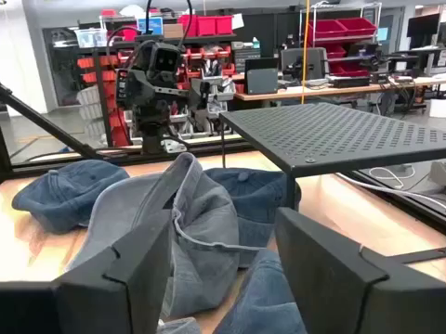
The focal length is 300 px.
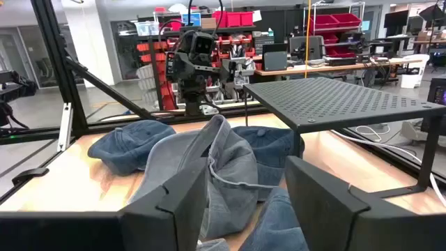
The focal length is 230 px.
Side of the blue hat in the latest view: left.
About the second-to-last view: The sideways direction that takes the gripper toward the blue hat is left.
